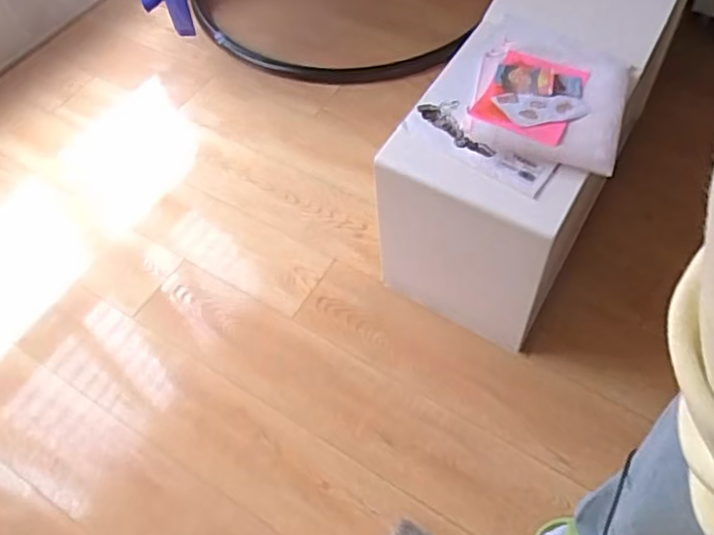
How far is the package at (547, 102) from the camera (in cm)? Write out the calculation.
Edges: (475, 89), (622, 123)
Physical size ≈ 25.7 cm
Size in the image = sqrt((622 - 475)^2 + (123 - 89)^2) = 151 px
Focal length ≈ 640 px
Distance from the camera = focal length * physical size / size in the image = 640 * 25.7 / 151 = 108.9 cm
